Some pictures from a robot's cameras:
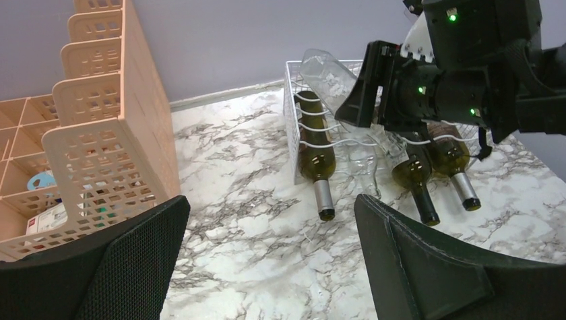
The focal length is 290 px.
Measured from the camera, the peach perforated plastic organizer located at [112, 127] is 318 mm away.
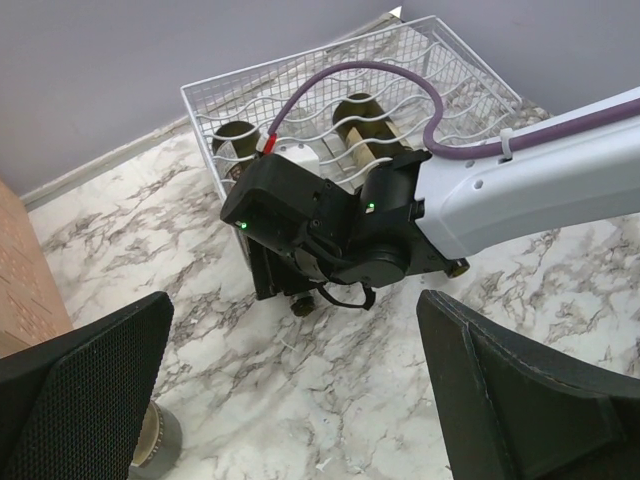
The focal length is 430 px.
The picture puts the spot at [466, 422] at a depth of 106 mm.
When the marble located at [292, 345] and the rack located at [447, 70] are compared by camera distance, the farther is the rack.
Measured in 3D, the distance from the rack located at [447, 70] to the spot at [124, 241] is 614 mm.
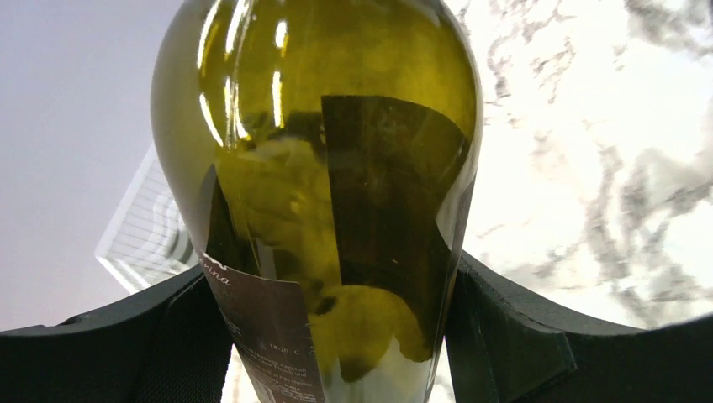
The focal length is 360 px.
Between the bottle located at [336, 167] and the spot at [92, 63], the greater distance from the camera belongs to the spot at [92, 63].
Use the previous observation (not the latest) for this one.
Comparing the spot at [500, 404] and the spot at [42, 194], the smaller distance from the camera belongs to the spot at [500, 404].
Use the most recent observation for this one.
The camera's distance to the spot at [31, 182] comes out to 520 mm.
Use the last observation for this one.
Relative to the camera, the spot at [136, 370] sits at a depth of 70 mm.
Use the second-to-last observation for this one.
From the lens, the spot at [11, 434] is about 70 mm away.
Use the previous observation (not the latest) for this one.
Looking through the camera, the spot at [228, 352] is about 506 mm away.
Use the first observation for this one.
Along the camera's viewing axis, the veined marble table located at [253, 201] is 562 mm out.
